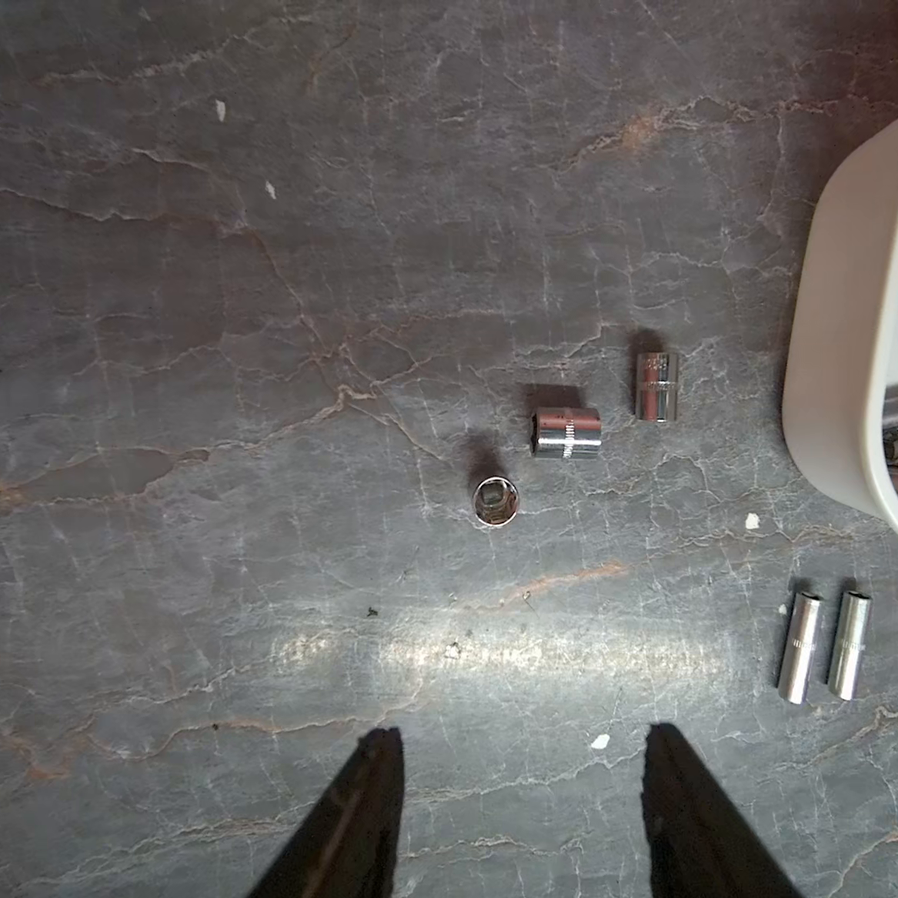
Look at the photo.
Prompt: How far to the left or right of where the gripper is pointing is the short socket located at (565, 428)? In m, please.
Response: right 0.016

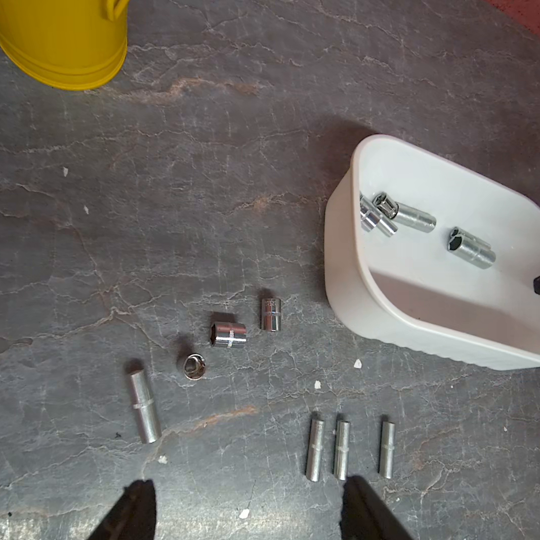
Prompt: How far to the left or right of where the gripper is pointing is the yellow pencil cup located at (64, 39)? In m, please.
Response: left 0.115

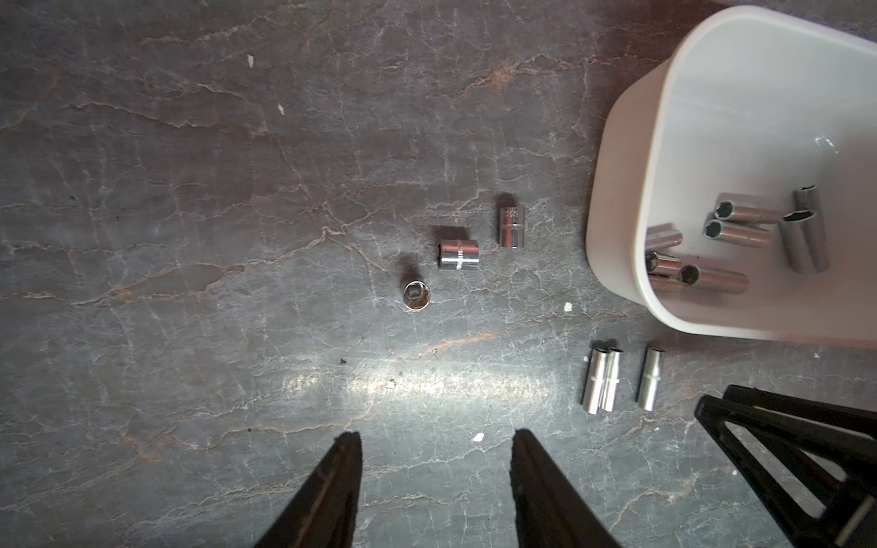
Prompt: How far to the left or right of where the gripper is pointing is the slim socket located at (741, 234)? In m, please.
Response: right 0.239

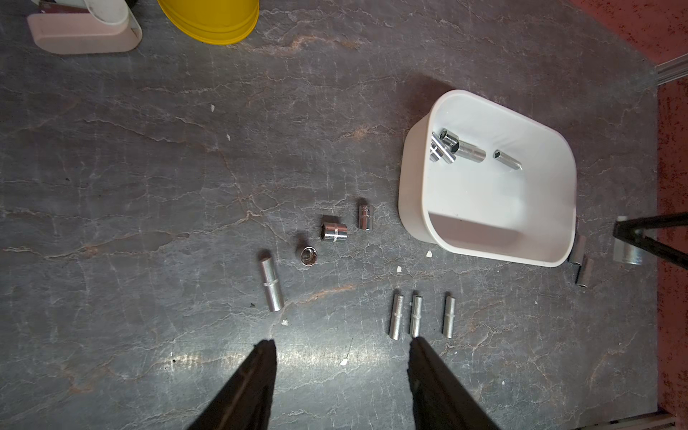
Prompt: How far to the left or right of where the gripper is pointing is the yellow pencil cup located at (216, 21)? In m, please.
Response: left 0.112

